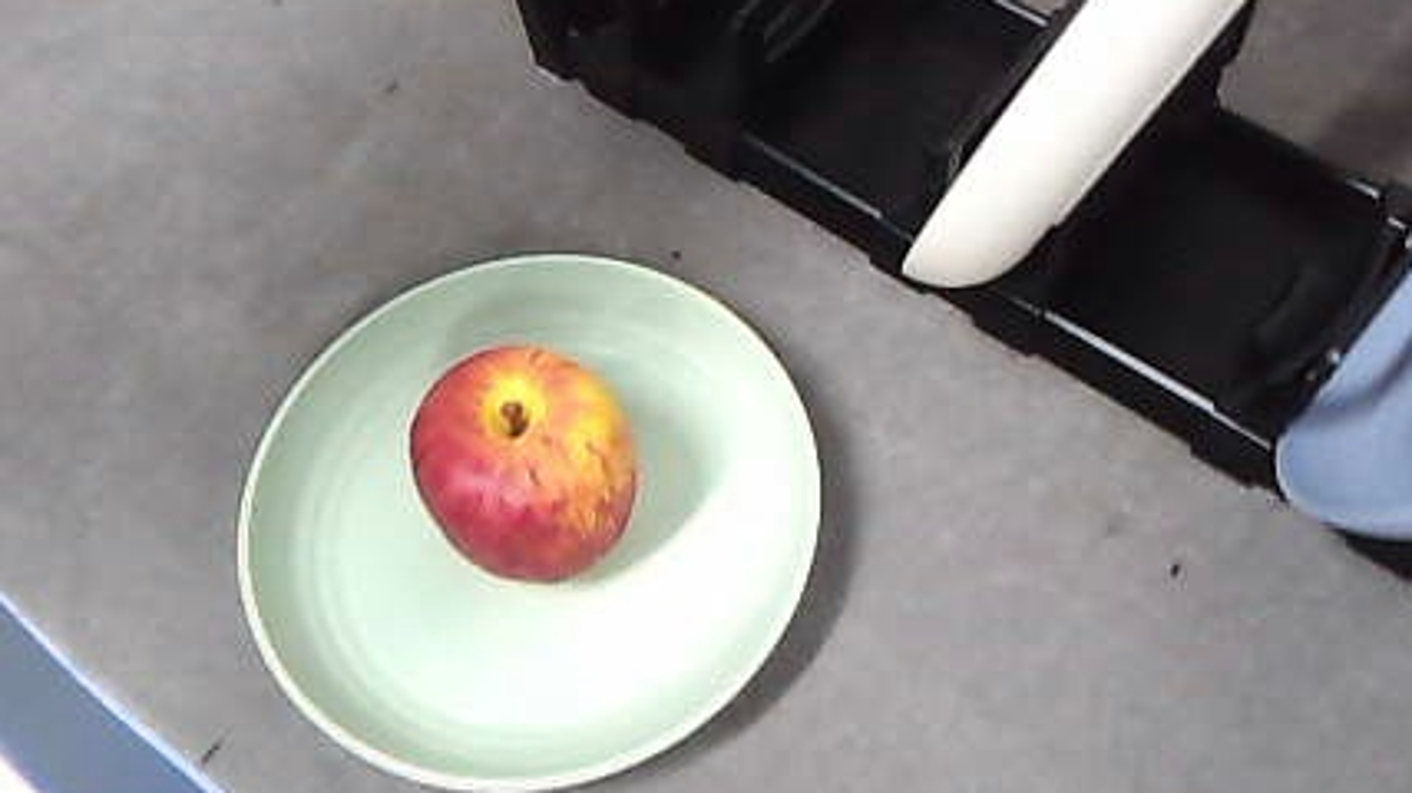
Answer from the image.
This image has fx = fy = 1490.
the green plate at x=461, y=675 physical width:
19.6 cm
